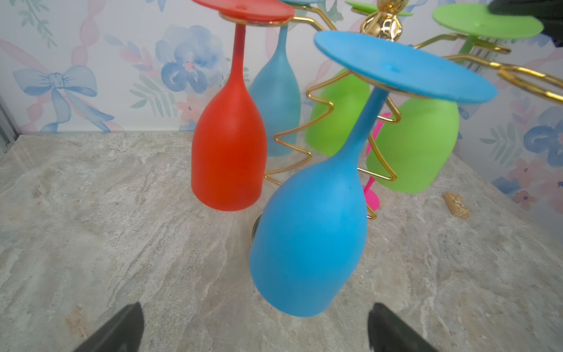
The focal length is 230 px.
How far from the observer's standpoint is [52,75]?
43.3 centimetres

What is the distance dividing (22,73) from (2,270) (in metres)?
0.37

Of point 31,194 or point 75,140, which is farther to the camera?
point 75,140

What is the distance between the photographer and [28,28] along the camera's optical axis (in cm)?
38.1

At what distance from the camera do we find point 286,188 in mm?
161

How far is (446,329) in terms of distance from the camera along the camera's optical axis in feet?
1.19

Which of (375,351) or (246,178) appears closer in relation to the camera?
(375,351)

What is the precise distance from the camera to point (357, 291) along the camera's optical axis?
0.37 m

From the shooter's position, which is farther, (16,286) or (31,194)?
(31,194)

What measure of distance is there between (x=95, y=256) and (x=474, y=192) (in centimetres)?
81.3

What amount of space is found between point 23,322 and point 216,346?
22.9 cm

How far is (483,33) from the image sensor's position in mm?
204

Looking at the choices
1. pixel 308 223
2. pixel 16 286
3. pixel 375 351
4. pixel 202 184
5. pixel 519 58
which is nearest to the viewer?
pixel 375 351

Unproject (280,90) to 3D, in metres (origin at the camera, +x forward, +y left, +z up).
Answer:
(0.293, 0.003, 0.098)

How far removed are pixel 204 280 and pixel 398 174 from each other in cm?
29.0

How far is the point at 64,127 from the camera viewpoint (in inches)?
19.51

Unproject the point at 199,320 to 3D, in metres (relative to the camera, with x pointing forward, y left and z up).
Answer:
(0.289, 0.106, -0.174)

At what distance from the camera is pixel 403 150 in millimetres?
292

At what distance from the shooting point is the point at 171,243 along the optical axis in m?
0.35

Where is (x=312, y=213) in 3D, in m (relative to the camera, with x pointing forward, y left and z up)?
(0.143, -0.018, -0.022)

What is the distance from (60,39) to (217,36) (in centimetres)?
29.8

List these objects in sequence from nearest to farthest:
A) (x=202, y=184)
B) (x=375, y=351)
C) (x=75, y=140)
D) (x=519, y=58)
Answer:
(x=375, y=351) < (x=202, y=184) < (x=75, y=140) < (x=519, y=58)

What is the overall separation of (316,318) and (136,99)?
0.56m
